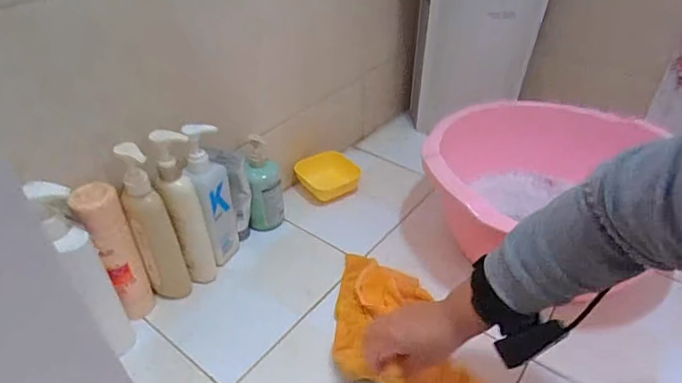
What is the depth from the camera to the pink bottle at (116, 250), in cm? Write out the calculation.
Opposite edges: (82, 185), (149, 312)
Real span across the view ≈ 20.3 cm
Span in the image = √((149 − 82)² + (312 − 185)²) = 144 px
Focal length ≈ 450 px
Distance from the camera = focal length × real span / span in the image = 450 × 20.3 / 144 = 63.4 cm
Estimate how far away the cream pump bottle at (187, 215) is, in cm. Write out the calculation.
Opposite edges: (163, 129), (198, 283)
Real span across the view ≈ 23.8 cm
Span in the image = √((198 − 163)² + (283 − 129)²) = 158 px
Distance from the camera = focal length × real span / span in the image = 450 × 23.8 / 158 = 67.8 cm
